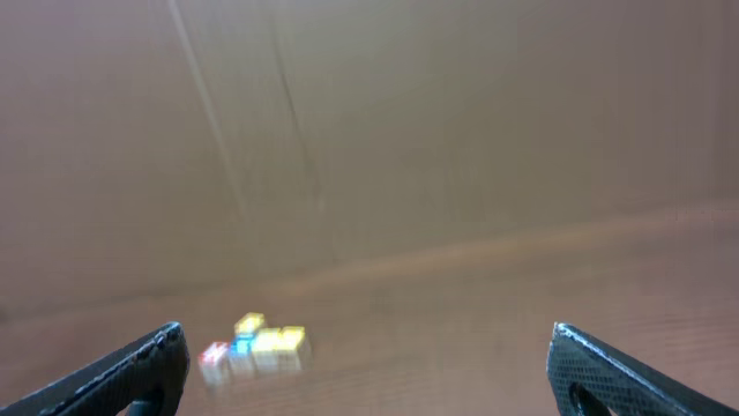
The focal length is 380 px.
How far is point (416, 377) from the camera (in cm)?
37.5
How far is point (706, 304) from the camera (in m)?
0.37
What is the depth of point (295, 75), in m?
0.57
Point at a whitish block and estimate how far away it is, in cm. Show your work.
Location: (211, 359)
Endpoints: (214, 342), (214, 385)
Size in pixels = 385 − 342 = 43 px
Actual size ≈ 4.8 cm
Depth = focal length × actual size / size in pixels = 380 × 4.8 / 43 = 42.4 cm
